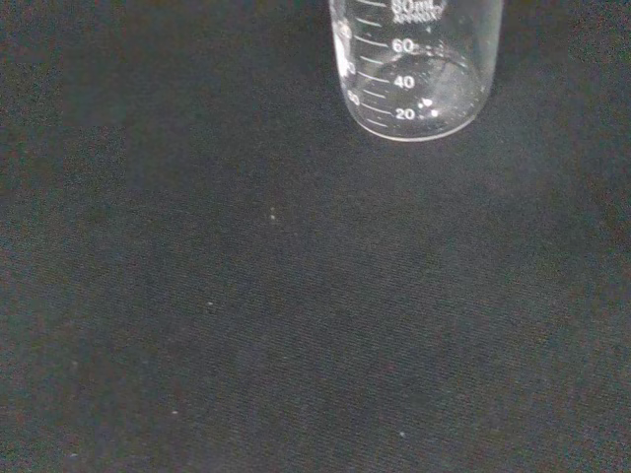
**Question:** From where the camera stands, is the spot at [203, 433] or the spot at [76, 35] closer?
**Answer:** Pretty sure it's the spot at [203, 433].

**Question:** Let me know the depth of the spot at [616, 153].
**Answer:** Around 18.6 centimeters.

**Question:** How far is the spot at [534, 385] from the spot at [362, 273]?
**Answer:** Best guess: 5.4 centimeters.

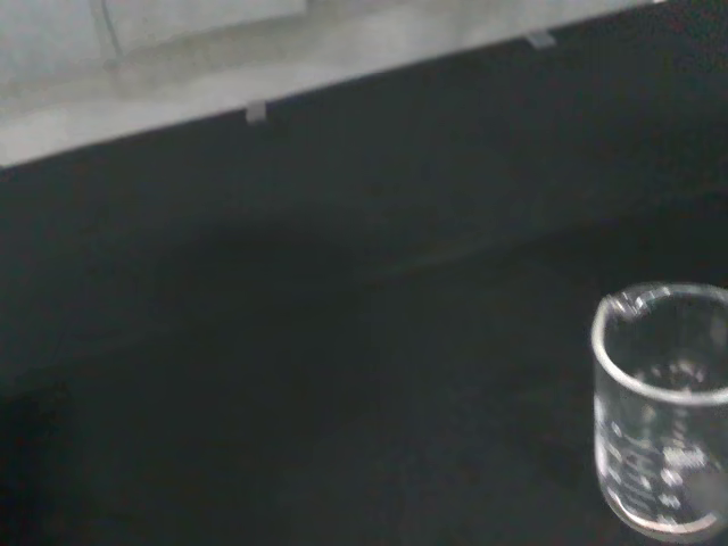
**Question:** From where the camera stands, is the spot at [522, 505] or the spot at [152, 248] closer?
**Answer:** Pretty sure it's the spot at [522, 505].

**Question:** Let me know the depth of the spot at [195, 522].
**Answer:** Around 29.3 centimeters.

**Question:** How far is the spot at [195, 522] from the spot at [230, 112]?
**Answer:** Best guess: 43.3 centimeters.

